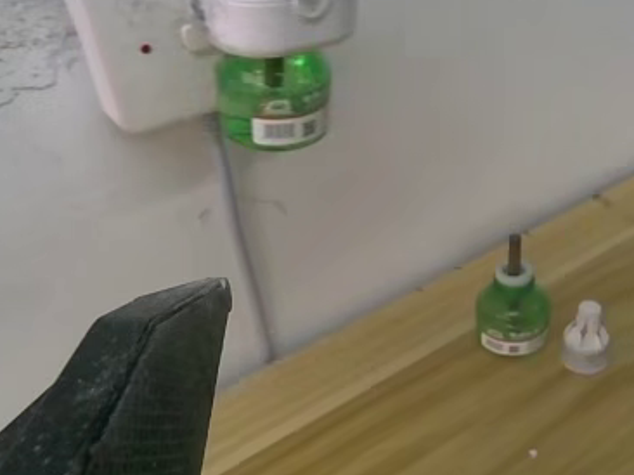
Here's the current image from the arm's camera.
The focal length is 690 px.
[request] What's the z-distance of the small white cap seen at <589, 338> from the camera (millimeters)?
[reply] Maybe 376 millimeters.
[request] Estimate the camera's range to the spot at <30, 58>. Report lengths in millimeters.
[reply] The spot at <30, 58> sits about 294 millimeters away.
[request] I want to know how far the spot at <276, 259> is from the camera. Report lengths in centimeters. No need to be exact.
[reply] Estimated at 43 centimeters.
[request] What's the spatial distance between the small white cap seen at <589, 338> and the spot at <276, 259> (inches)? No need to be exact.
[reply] Somewhere around 8 inches.
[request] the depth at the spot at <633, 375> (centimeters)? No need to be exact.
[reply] Approximately 37 centimeters.
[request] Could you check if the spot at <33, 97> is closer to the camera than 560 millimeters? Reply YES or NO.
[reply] YES
